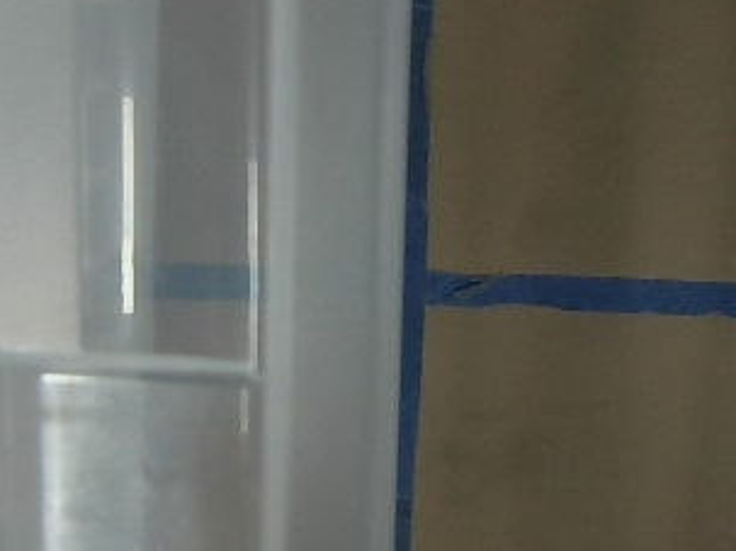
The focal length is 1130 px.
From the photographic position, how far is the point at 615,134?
302mm

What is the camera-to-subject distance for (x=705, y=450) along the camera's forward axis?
319mm

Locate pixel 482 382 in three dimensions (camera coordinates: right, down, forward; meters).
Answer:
(0.032, 0.030, 0.319)

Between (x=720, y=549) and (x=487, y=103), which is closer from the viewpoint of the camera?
(x=487, y=103)

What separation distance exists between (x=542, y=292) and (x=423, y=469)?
0.062 metres

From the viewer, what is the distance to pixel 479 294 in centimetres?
31.4

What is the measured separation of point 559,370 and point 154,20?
5.71 inches

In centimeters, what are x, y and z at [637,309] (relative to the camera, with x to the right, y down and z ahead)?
(7.6, 1.0, 31.2)

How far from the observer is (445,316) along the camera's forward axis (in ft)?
1.038

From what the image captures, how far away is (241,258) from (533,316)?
82mm

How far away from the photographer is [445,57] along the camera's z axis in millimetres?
302

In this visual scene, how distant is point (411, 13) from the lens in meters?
0.300

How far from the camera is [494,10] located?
0.298 metres

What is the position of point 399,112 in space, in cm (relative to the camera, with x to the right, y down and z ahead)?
(0.9, -4.4, 30.6)

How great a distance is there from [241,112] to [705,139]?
12.6cm

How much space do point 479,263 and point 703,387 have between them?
0.074 meters

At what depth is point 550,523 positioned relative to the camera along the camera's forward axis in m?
0.327

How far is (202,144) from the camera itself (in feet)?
1.019

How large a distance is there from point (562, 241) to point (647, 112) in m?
0.042
